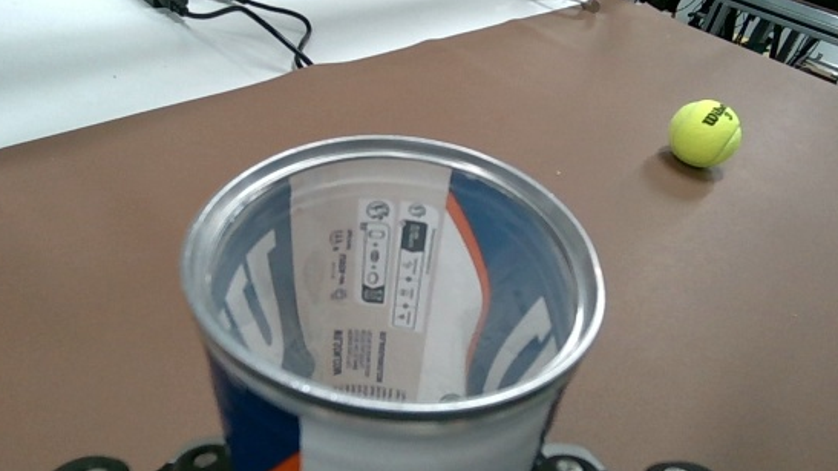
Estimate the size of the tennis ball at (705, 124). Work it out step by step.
Actual size ~ 6.7 cm
Endpoints: (705, 100), (705, 166)
Size in the image = 166 - 100 = 66 px
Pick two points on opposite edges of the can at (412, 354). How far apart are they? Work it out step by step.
Actual size ~ 6.5 cm
Endpoints: (209, 354), (582, 354)
Size in the image = 582 - 209 = 373 px
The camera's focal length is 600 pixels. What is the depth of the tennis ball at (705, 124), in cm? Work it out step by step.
Depth = focal length * actual size / size in the image = 600 * 6.7 / 66 = 60.9 cm
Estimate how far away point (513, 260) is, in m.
0.151
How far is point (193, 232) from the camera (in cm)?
12.3
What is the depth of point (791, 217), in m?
0.573
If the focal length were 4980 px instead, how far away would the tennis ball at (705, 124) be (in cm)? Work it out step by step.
Depth = focal length * actual size / size in the image = 4980 * 6.7 / 66 = 505.5 cm
